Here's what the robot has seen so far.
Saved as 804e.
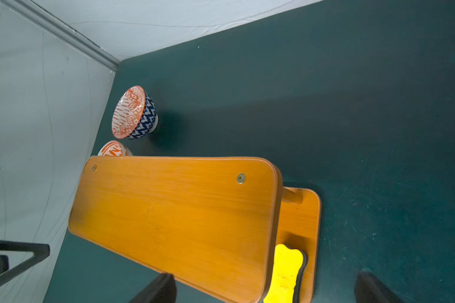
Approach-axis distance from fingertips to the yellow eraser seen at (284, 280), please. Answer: approx. 9.6 cm
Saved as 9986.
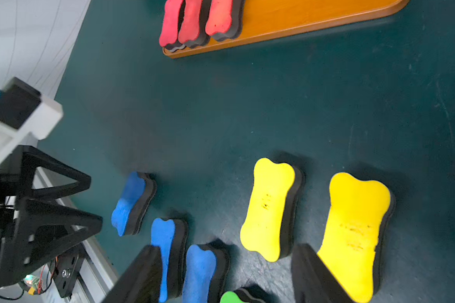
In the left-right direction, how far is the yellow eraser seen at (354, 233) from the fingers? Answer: 8.5 cm to the right
